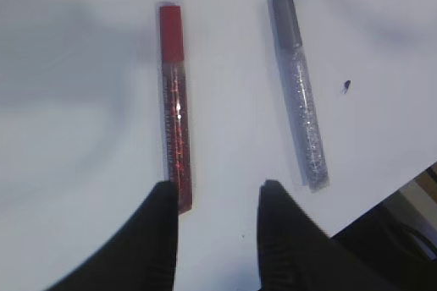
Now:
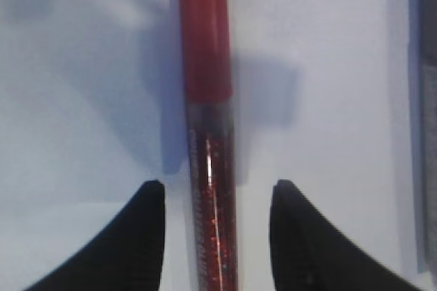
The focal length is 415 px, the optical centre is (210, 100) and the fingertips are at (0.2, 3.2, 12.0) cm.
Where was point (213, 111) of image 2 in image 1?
[175, 66]
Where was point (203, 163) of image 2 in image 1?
[170, 95]
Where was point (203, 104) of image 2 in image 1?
[170, 63]
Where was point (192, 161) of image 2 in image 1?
[165, 95]
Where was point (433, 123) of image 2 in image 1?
[288, 79]
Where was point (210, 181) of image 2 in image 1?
[173, 105]
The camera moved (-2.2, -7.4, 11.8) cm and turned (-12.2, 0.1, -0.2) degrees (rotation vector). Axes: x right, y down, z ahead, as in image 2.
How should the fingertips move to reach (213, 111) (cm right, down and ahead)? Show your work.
In image 1: (175, 66)
Lens distortion: small
Corrected for the turn = (175, 66) rotated by (12.2, -0.1, 0.2) degrees = (173, -26)
Disparity in y = -26 - 111 = -137 px
Pixels from centre = -26 - 100 = -126 px
Depth = (focal length * move down - pixels from centre * move ahead) / disparity = (415 * (-7.4) - (-126) * 11.8) / (-137) = (-3071 - (-1486.8)) / (-137) = -1584.2 / (-137) = 11.6 cm
Right of the camera = (x - centre x) * depth / focal length = (213 - 210) * 11.6 / 415 = 0.1 cm
Down from the camera = (y - centre y) * depth / focal length = (111 - 100) * 11.6 / 415 = 0.3 cm
From the fingertips = (right, down, depth) - fingertips = (0.1, 0.3, 11.6) - (0.2, 3.2, 12.0) = (-0.1, -2.9, -0.4) cm
Is that point where the fingertips would close? no
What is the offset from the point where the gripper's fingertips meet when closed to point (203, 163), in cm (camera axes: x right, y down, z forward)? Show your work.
In image 1: (170, 95)
Lens distortion: small
Corrected for the turn = (170, 95) rotated by (12.2, -0.1, 0.2) degrees = (168, 5)
Disparity in y = 5 - 163 = -158 px
Pixels from centre = 5 - 100 = -95 px
Depth = (focal length * move down - pixels from centre * move ahead) / disparity = (415 * (-7.4) - (-95) * 11.8) / (-158) = (-3071 - (-1121)) / (-158) = -1950 / (-158) = 12.3 cm
Right of the camera = (x - centre x) * depth / focal length = (203 - 210) * 12.3 / 415 = -0.2 cm
Down from the camera = (y - centre y) * depth / focal length = (163 - 100) * 12.3 / 415 = 1.9 cm
From the fingertips = (right, down, depth) - fingertips = (-0.2, 1.9, 12.3) - (0.2, 3.2, 12.0) = (-0.4, -1.3, 0.3) cm
Is that point where the fingertips would close? maybe
